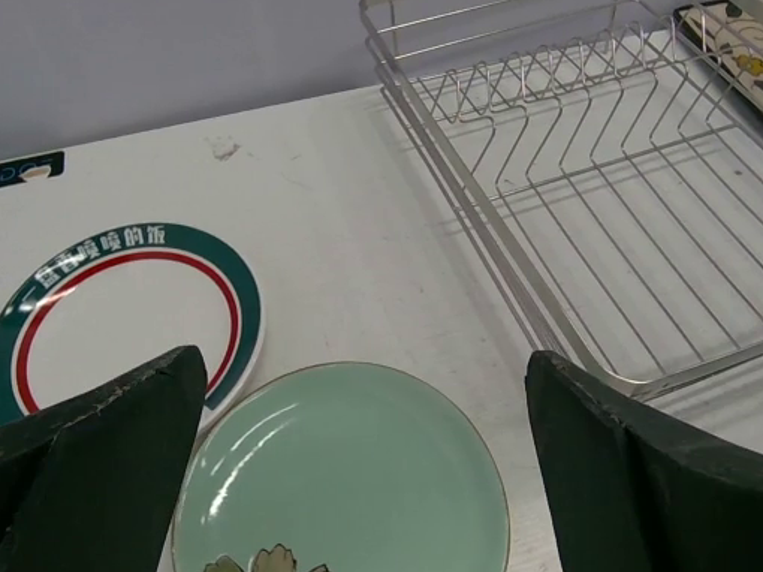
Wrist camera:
In this photo, the way the white teal-rimmed plate at (111, 307) must go, left or right, to reach the mint floral plate at (349, 485) is right.
the on-screen vertical direction for getting the mint floral plate at (349, 485) to the white teal-rimmed plate at (111, 307) is up
